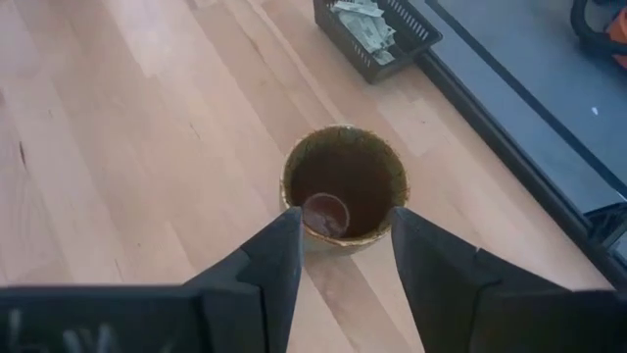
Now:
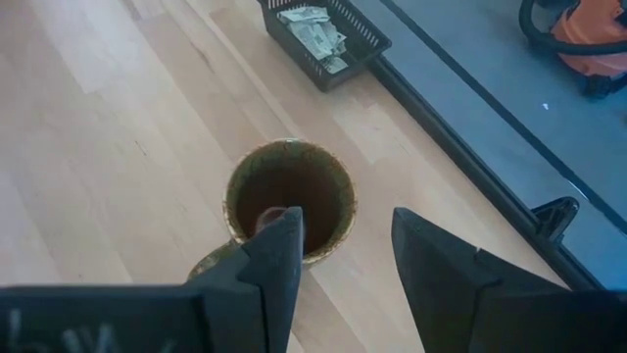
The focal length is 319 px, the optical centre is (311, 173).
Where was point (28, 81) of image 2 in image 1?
[98, 65]
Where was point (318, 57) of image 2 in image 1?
[368, 50]
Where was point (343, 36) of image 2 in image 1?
[392, 30]
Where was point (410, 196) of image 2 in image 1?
[456, 190]
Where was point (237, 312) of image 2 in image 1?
on the gripper
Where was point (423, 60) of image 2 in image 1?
[463, 59]
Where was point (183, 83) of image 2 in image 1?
[235, 71]
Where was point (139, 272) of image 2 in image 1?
[192, 246]
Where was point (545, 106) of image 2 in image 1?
[594, 111]
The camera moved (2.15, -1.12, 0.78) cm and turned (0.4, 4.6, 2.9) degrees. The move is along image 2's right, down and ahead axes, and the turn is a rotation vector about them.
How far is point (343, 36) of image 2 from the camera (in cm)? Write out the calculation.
Same point in image 1: (392, 30)
Lens distortion: small
Without the rotation = (392, 30) rotated by (-0.4, -4.6, -2.9) degrees = (358, 32)
Parallax in x = 358 − 343 = 15 px
Pixels from centre = 358 − 311 = 47 px
Depth = (focal length × move right − pixels from centre × move ahead) / parallax = (319 × 2.15 − 47 × 0.78) / 15 = (685.85 − 36.66) / 15 = 649.19 / 15 = 43.3 cm
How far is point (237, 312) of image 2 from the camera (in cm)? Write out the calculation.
Same point in image 1: it moves with the camera, so can't triangulate
Depth ≈ 5.1 cm
